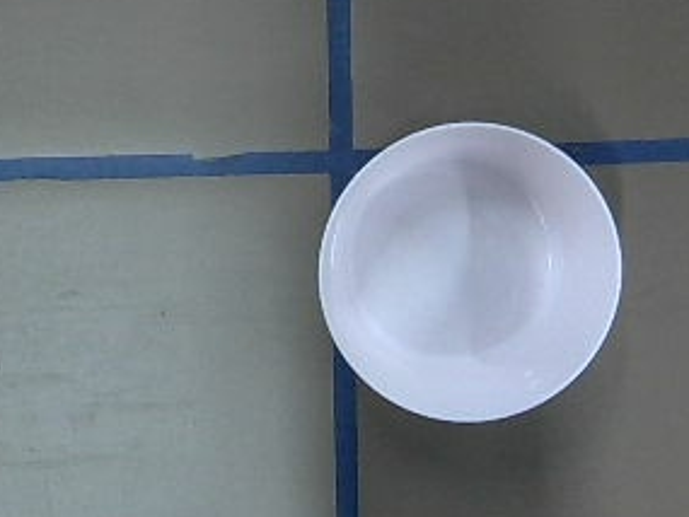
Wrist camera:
If you stretched a string from the spot at pixel (245,64) straight to the spot at pixel (20,380), how long would it be? No need to be exact. Answer in a sentence.
=> It comes to 17 centimeters.
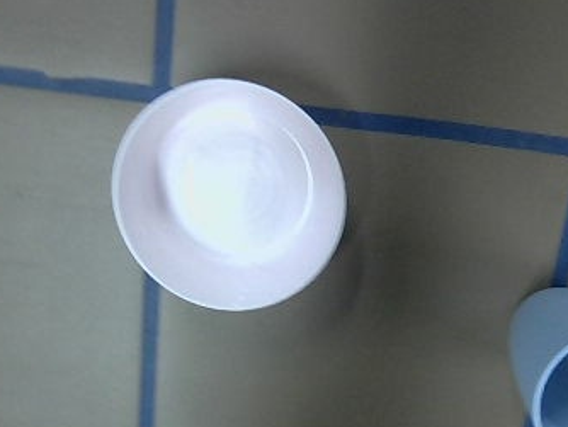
If you stretched a string from the spot at pixel (426,422) straight to the spot at pixel (546,235), how long would it be? No need to be exact. Answer in a sentence.
=> It comes to 14 centimeters.
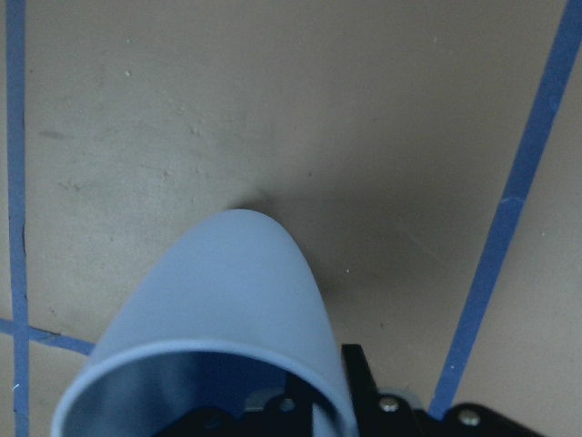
If you stretched a string from the spot at pixel (381,169) straight to the spot at pixel (176,96), how long would it be? No need to be exact. Answer in a sentence.
=> It comes to 10 centimeters.
